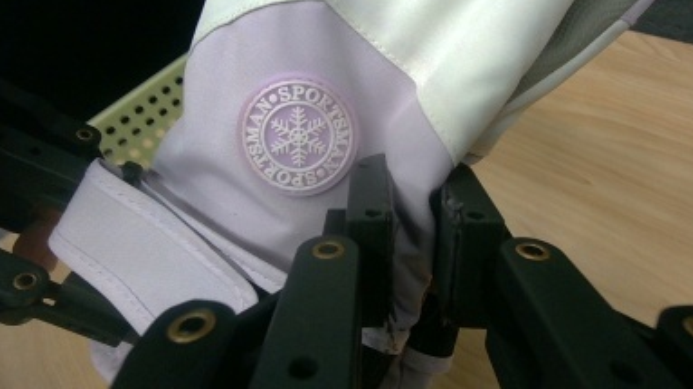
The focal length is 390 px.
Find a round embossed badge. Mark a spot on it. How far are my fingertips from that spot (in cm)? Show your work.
Where the fingertips would meet: pixel (399, 194), depth ≈ 11.2 cm
Round embossed badge: pixel (297, 123), depth ≈ 9.5 cm
Forward = object depth - fingertip depth = 9.5 - 11.2 = -1.7 cm
Right of the fingertips ≈ -2.6 cm
Down from the fingertips ≈ -1.8 cm
Distance = √(forward² + right² + down²) = √((-1.7)² + (-2.6)² + (-1.8)²) = 3.6 cm
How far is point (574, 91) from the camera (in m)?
0.352
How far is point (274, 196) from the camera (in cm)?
10.0
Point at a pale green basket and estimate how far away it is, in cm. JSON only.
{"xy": [132, 123], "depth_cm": 36.0}
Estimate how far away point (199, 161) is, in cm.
10.2
